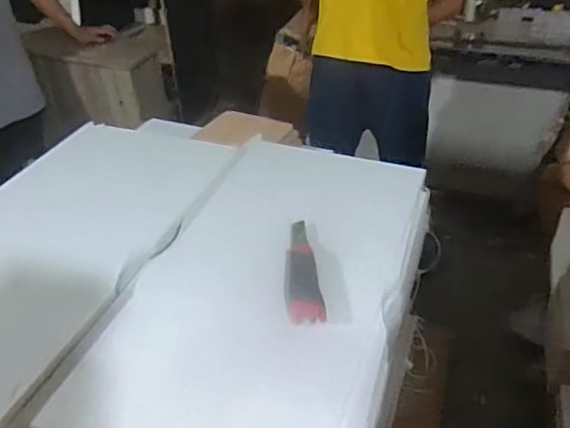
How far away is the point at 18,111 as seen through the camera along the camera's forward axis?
2090mm

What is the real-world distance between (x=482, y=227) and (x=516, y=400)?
24.69 inches

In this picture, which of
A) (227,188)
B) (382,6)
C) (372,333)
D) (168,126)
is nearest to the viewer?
(372,333)

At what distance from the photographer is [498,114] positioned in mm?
1969

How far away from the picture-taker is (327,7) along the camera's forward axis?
1.587 metres

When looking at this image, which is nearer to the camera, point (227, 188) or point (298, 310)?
point (298, 310)

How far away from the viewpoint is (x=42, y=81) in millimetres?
2122

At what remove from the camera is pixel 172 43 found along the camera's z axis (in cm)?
280.9

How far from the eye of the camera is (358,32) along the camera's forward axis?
1.543m

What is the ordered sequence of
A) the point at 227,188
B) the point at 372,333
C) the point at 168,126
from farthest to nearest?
1. the point at 168,126
2. the point at 227,188
3. the point at 372,333

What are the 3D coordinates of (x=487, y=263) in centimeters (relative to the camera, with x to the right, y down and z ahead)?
(73.8, 18.1, 204.5)

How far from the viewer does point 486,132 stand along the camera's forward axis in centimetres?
202.7

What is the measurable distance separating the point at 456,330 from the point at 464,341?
5.0 cm

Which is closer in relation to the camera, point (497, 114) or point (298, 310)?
point (298, 310)

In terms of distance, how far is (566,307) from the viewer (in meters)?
1.522

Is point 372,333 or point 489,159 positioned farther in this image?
point 489,159

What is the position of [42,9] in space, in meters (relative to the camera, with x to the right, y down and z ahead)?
(-0.968, -0.816, 2.236)

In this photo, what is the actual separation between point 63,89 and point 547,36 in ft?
5.748

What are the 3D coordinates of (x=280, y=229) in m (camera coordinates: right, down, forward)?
(-0.007, 0.021, 0.761)

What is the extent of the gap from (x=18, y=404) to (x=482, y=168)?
73.99 inches

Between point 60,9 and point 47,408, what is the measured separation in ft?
7.070

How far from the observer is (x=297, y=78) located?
7.714ft

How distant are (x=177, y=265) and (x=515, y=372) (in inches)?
62.76
